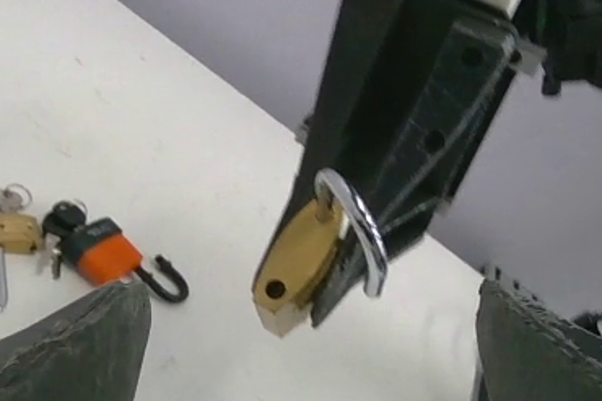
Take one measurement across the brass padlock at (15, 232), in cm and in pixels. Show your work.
Real size: about 2.9 cm
Opposite edges: (15, 212), (15, 253)
Apparent size = 253 - 212 = 41 px
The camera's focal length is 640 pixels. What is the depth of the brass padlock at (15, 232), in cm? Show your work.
Distance from the camera = focal length * real size / apparent size = 640 * 2.9 / 41 = 45.3 cm
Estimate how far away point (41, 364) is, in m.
0.09
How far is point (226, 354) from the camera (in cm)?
46.5
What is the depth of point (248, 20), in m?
0.78
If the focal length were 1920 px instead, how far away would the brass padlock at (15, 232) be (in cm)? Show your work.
Distance from the camera = focal length * real size / apparent size = 1920 * 2.9 / 41 = 135.8 cm
